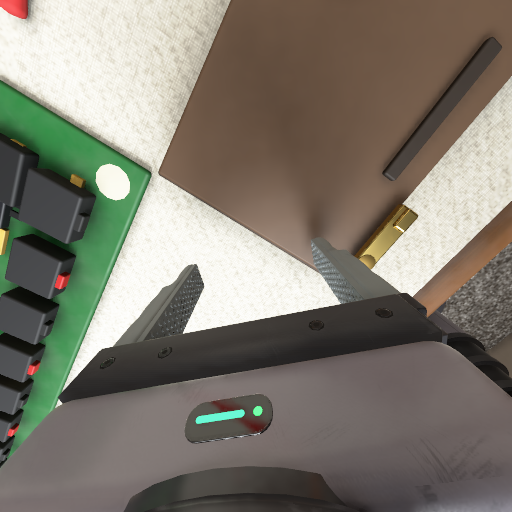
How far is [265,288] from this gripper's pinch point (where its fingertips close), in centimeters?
9.0

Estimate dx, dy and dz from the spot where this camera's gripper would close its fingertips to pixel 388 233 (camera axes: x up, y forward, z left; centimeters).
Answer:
(2.6, -0.9, -11.2)

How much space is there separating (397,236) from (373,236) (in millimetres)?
19

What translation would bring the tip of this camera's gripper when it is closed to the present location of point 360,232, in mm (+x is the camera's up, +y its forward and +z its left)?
(28, 4, -95)

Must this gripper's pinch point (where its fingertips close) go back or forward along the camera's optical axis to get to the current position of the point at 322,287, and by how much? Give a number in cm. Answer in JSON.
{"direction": "forward", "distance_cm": 8.0}

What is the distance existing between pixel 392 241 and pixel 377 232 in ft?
0.049

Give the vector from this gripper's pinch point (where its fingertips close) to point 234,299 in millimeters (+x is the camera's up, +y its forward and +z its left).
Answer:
(-50, 88, 28)

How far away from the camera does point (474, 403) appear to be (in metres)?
0.038

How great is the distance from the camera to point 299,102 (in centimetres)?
15.5

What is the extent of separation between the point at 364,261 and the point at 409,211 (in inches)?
2.01

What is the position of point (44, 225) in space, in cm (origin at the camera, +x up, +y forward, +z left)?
(3.1, 21.3, 21.5)

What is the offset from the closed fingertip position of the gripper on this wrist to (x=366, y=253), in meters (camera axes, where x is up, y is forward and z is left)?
(0.009, -0.002, -0.097)

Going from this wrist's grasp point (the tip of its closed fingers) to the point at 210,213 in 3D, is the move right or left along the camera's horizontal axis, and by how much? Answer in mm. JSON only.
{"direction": "left", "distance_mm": 51}

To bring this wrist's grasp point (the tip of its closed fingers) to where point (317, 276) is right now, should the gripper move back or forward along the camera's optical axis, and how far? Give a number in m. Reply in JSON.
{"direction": "forward", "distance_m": 0.075}

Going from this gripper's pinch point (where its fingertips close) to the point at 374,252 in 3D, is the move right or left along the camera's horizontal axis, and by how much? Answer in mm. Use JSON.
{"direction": "right", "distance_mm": 104}

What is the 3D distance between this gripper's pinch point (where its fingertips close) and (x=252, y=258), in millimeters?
68

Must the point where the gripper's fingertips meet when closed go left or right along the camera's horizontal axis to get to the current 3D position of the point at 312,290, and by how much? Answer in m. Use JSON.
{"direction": "right", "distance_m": 0.073}

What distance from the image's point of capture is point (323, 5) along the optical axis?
136mm

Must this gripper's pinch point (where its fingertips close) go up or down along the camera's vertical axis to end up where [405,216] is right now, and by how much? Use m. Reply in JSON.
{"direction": "up", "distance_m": 0.038}

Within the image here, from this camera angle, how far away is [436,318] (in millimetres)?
613
